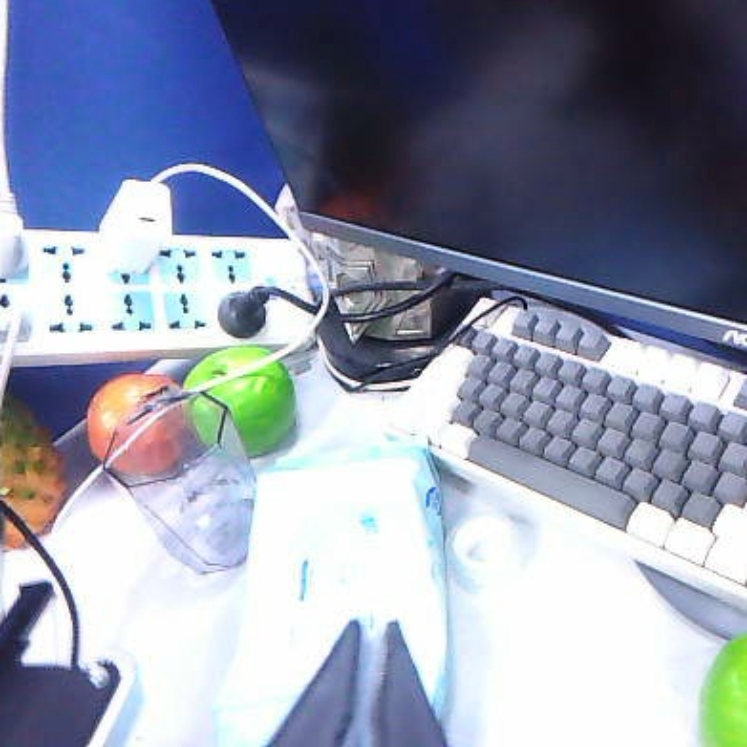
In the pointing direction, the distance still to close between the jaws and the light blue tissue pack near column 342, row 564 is 11.4 inches.
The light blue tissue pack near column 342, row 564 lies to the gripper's left.
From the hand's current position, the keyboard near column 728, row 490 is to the right.
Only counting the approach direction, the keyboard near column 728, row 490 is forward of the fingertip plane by 11.8 inches.
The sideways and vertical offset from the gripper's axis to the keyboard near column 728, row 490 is 6.2 inches right and 10.8 inches down.
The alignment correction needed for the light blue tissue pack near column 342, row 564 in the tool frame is 2.4 inches left and 12.9 inches down.
